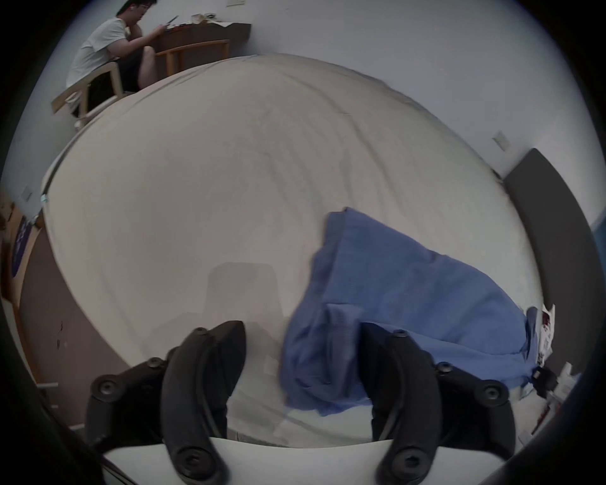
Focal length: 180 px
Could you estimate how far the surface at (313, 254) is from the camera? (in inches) ~5.6 in.
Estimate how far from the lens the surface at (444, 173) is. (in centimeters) ~29.3 cm.
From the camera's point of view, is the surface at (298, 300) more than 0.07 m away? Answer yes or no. Yes.
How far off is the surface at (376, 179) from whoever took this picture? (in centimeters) ~19.9 cm.
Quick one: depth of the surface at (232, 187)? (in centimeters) ~15.4 cm.
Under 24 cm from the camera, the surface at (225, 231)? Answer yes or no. Yes.
